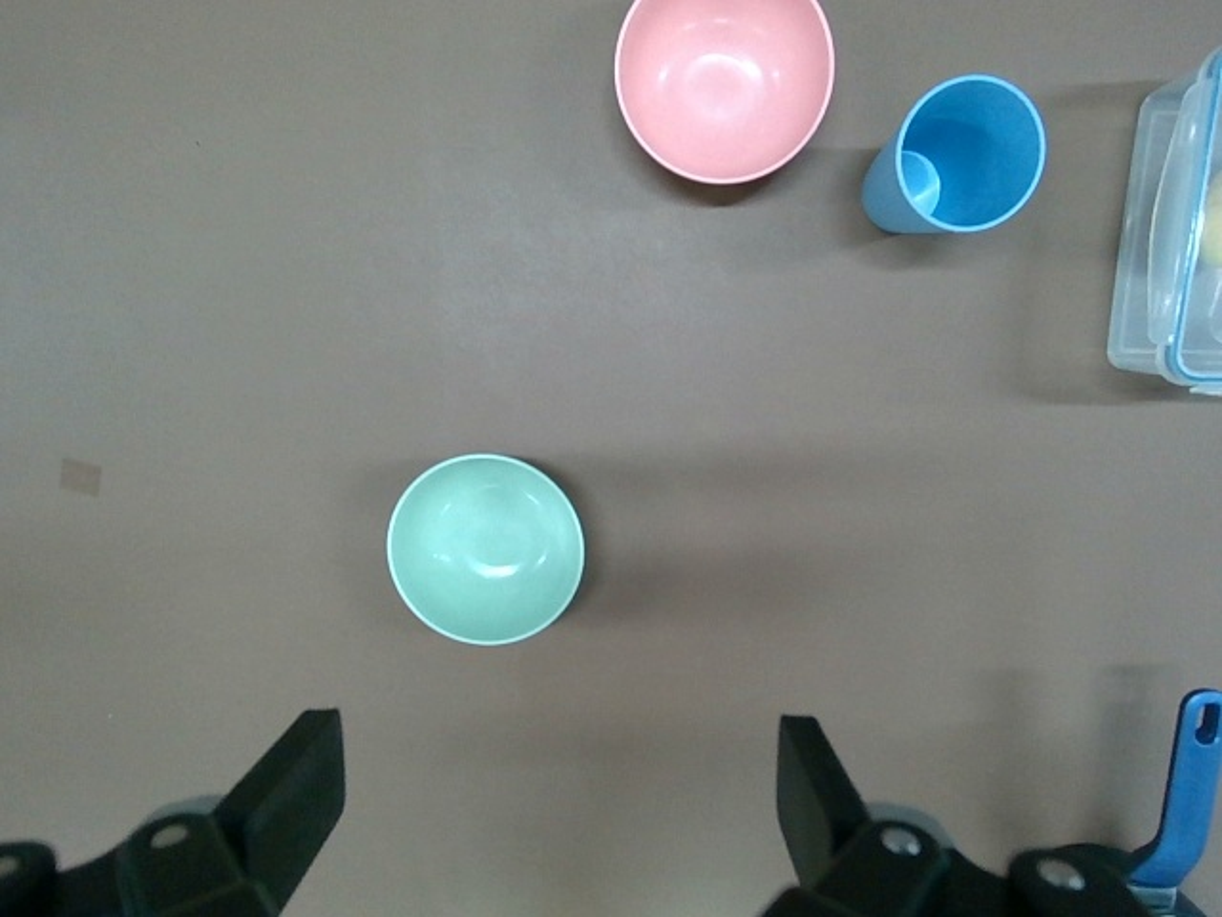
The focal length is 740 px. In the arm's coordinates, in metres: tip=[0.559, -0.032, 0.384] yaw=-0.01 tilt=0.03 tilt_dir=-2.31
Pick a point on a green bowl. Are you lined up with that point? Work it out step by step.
Green bowl: pixel (485, 545)
Spot straight below the gripper: (605, 470)
Gap right in the image ≈ -0.090 m
Gap up in the image ≈ -0.055 m
Image right, in the arm's axes = (cos(yaw), sin(yaw)) = (cos(-0.01), sin(-0.01)) = (1.000, -0.010)
Image up, in the arm's axes = (-sin(yaw), cos(yaw)) = (0.010, 1.000)
Move = gap right × image right + gap up × image up = -0.090 × (1.000, -0.010) + (-0.055) × (0.010, 1.000) = (-0.091, -0.054) m
Goal = tip + move = (0.559, -0.032) + (-0.091, -0.054) = (0.468, -0.086) m
Distance to move = √((-0.091)² + (-0.054)²) = 0.106 m
Lined up (within 0.02 m)? 0.106 ≥ 0.02, so no
